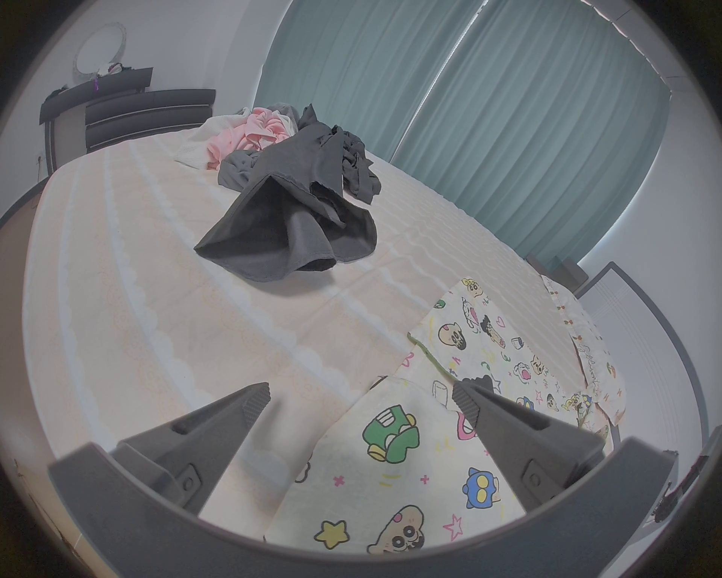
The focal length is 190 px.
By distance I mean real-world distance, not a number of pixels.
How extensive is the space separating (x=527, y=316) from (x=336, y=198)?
53.6cm

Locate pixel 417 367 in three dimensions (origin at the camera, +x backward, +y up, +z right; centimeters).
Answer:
(-18.2, -7.8, 5.7)

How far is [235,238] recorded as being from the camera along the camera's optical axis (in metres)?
0.185

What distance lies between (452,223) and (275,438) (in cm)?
76.2

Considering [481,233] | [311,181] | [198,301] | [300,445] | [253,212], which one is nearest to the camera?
[300,445]

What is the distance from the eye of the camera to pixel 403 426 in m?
0.129

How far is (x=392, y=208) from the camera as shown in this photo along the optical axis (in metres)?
0.472

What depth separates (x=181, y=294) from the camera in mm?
131

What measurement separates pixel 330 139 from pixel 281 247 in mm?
246

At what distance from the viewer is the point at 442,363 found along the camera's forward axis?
0.191 meters

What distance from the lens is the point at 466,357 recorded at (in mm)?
210

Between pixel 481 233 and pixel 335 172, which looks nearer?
pixel 335 172

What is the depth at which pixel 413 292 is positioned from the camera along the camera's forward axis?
0.260 metres

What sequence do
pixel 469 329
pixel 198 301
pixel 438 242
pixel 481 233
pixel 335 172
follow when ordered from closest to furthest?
pixel 198 301
pixel 469 329
pixel 335 172
pixel 438 242
pixel 481 233

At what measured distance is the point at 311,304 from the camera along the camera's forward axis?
0.603 ft

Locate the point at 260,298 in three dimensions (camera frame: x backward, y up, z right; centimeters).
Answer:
(-16.5, -0.9, -9.0)

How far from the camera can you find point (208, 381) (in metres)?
0.104

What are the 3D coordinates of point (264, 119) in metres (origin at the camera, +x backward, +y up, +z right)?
(-0.305, 0.358, -0.201)

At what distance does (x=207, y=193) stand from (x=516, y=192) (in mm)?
1618

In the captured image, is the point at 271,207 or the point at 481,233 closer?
the point at 271,207

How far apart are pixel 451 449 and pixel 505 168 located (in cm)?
155.9

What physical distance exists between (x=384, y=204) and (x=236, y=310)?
42.9cm

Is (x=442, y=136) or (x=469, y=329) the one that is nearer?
(x=469, y=329)
